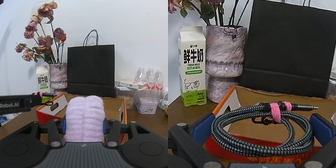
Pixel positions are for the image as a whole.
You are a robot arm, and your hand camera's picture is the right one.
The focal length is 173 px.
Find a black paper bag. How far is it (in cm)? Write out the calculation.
Pixel: (291, 48)
Edge pixels: (282, 93), (297, 5)
Span in the image = sqrt((297 - 282)**2 + (93 - 5)**2) = 89 px
Actual span ~ 25.7 cm
Depth = focal length * actual span / span in the image = 173 * 25.7 / 89 = 50.0 cm
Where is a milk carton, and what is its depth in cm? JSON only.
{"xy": [192, 67], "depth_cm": 46.0}
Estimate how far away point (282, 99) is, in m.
0.497
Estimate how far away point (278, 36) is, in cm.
47.2
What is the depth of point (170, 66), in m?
0.634
